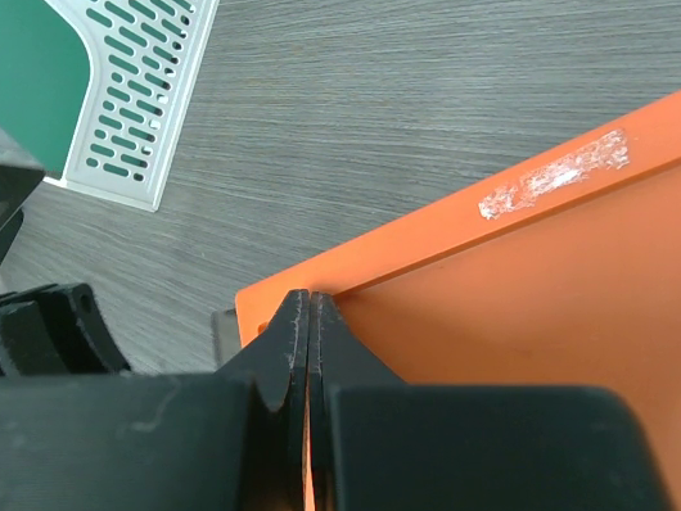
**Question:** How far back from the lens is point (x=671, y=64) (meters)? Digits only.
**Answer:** 0.229

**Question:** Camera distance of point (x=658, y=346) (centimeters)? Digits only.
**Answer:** 10.7

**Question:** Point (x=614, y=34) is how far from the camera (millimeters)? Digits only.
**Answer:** 243

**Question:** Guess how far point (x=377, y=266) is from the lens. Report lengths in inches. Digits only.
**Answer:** 5.8

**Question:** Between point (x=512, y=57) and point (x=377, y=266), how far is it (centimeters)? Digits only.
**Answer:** 18.3

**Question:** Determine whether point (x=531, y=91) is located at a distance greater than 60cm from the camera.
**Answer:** nope

